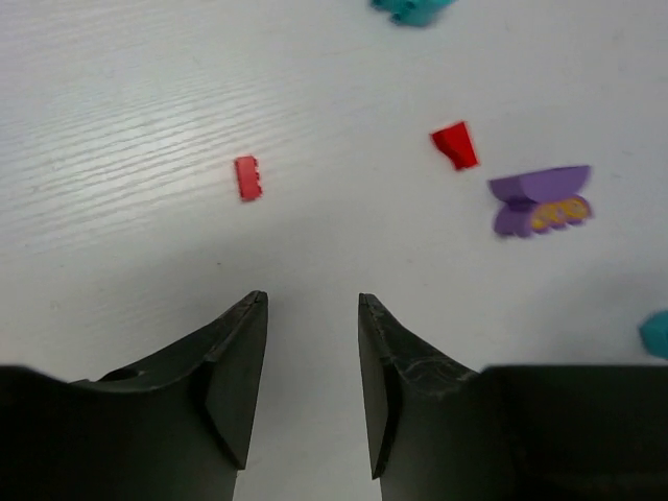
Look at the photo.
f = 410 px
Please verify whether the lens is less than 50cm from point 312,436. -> yes
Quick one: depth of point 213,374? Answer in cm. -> 8.1cm
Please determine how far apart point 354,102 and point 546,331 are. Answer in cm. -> 24.0cm
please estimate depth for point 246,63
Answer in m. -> 0.239m
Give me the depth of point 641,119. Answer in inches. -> 13.5in
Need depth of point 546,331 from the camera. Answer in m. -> 0.335m
